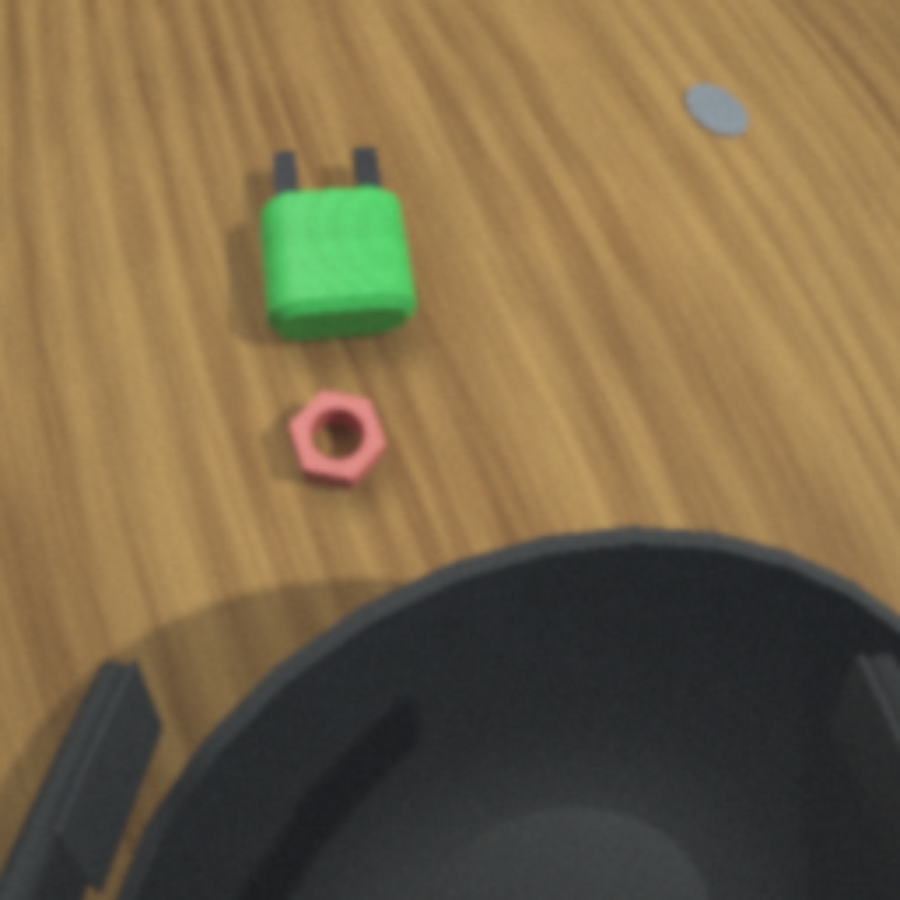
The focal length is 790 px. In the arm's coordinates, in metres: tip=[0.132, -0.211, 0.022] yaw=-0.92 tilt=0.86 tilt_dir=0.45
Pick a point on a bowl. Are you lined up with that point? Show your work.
Bowl: at (551, 863)
Spot straight below the gripper: (430, 708)
Gap right in the picture ≈ 0.031 m
Gap up in the picture ≈ -0.036 m
Picture right, in the arm's axes = (cos(yaw), sin(yaw)) = (cos(-0.92), sin(-0.92)) = (0.606, -0.796)
Picture up, in the arm's axes = (-sin(yaw), cos(yaw)) = (0.796, 0.606)
Move = gap right × picture right + gap up × picture up = 0.031 × (0.606, -0.796) + (-0.036) × (0.796, 0.606) = (-0.010, -0.046) m
Goal = tip + move = (0.132, -0.211) + (-0.010, -0.046) = (0.122, -0.257) m
Distance to move = √((-0.010)² + (-0.046)²) = 0.047 m
Lined up (within 0.02 m)? 0.047 ≥ 0.02, so no
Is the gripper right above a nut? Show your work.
Nut: at (348, 418)
Spot straight below the gripper: (430, 708)
Gap right in the picture ≈ -0.018 m
Gap up in the picture ≈ 0.067 m
Picture right, in the arm's axes = (cos(yaw), sin(yaw)) = (cos(-0.92), sin(-0.92)) = (0.606, -0.796)
Picture up, in the arm's axes = (-sin(yaw), cos(yaw)) = (0.796, 0.606)
Move = gap right × picture right + gap up × picture up = -0.018 × (0.606, -0.796) + 0.067 × (0.796, 0.606) = (0.042, 0.055) m
Goal = tip + move = (0.132, -0.211) + (0.042, 0.055) = (0.174, -0.156) m
Distance to move = √(0.042² + 0.055²) = 0.069 m
Lined up (within 0.02 m)? 0.069 ≥ 0.02, so no
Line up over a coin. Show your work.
Coin: at (716, 110)
Spot straight below the gripper: (430, 708)
Gap right in the picture ≈ 0.099 m
Gap up in the picture ≈ 0.194 m
Picture right, in the arm's axes = (cos(yaw), sin(yaw)) = (cos(-0.92), sin(-0.92)) = (0.606, -0.796)
Picture up, in the arm's axes = (-sin(yaw), cos(yaw)) = (0.796, 0.606)
Move = gap right × picture right + gap up × picture up = 0.099 × (0.606, -0.796) + 0.194 × (0.796, 0.606) = (0.214, 0.039) m
Goal = tip + move = (0.132, -0.211) + (0.214, 0.039) = (0.346, -0.172) m
Distance to move = √(0.214² + 0.039²) = 0.218 m
Already lined up (within 0.02 m)? 0.218 ≥ 0.02, so no
